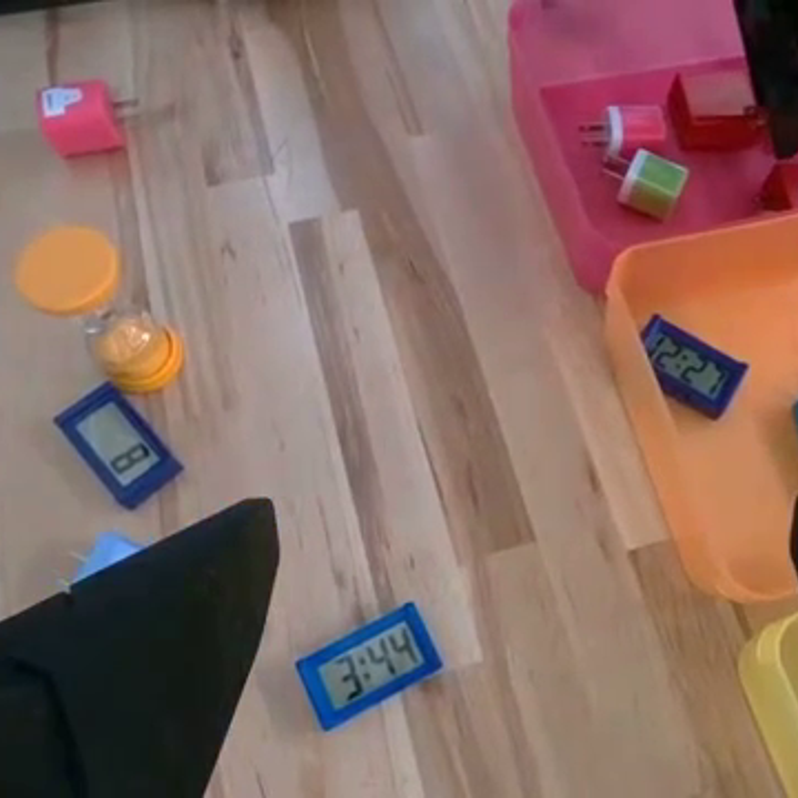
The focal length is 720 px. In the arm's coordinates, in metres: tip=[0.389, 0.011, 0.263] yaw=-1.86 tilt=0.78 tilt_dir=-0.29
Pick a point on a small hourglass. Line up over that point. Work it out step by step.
Small hourglass: pixel (65, 273)
Going straight down, the gripper lands at: (502, 661)
Error right in the picture ~ -0.194 m
Error up in the picture ~ 0.151 m
Picture right, in the arm's axes = (cos(yaw), sin(yaw)) = (cos(-1.86), sin(-1.86)) = (-0.285, -0.958)
Picture up, in the arm's axes = (-sin(yaw), cos(yaw)) = (0.958, -0.285)
Move = error right * picture right + error up * picture up = -0.194 * (-0.285, -0.958) + 0.151 * (0.958, -0.285) = (0.200, 0.143) m
Goal = tip + move = (0.389, 0.011) + (0.200, 0.143) = (0.589, 0.154) m
Distance to move = sqrt(0.200**2 + 0.143**2) = 0.246 m
Already lined up (within 0.02 m)? 0.246 >= 0.02, so no
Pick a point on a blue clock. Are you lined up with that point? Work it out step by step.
Blue clock: pixel (382, 657)
Going straight down, the gripper lands at: (502, 661)
Error right in the picture ~ -0.058 m
Error up in the picture ~ 0.001 m
Picture right, in the arm's axes = (cos(yaw), sin(yaw)) = (cos(-1.86), sin(-1.86)) = (-0.285, -0.958)
Picture up, in the arm's axes = (-sin(yaw), cos(yaw)) = (0.958, -0.285)
Move = error right * picture right + error up * picture up = -0.058 * (-0.285, -0.958) + 0.001 * (0.958, -0.285) = (0.017, 0.055) m
Goal = tip + move = (0.389, 0.011) + (0.017, 0.055) = (0.406, 0.066) m
Distance to move = sqrt(0.017**2 + 0.055**2) = 0.058 m
Lined up (within 0.02 m)? 0.058 >= 0.02, so no
